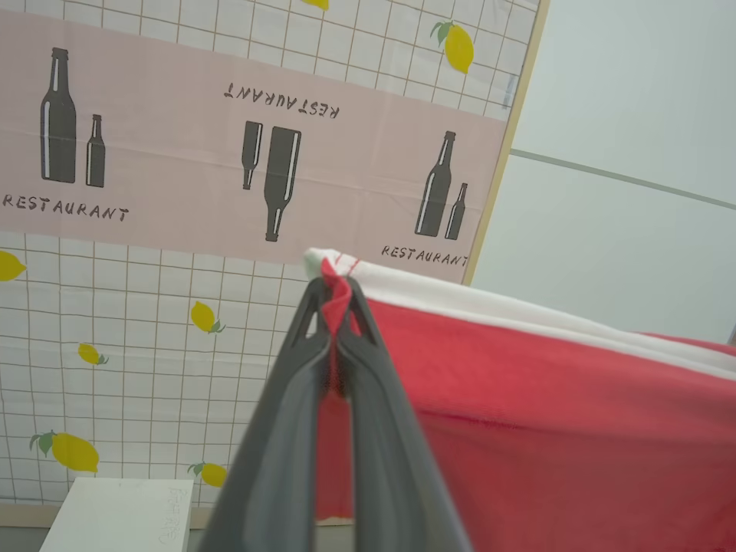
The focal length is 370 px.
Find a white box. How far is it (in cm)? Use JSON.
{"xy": [121, 517], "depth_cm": 63.5}
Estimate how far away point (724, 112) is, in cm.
97.4
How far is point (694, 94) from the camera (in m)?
0.940
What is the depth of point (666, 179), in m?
1.001
